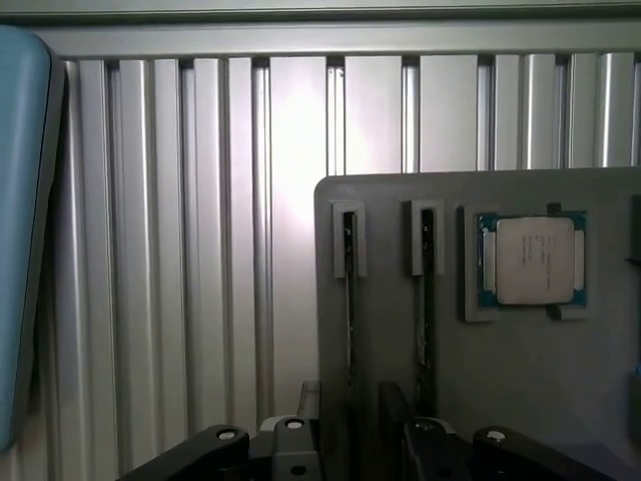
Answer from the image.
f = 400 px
viewer distance to the aluminium table at pixel (298,149) - 212 mm
distance camera to the grey tray at pixel (560,381) - 204 mm
depth reading for pixel (423,379) - 204 mm
pixel (146,444) camera range - 221 mm
more distant of pixel (344,265) / pixel (172,204) - pixel (172,204)
pixel (20,63) camera depth - 181 mm
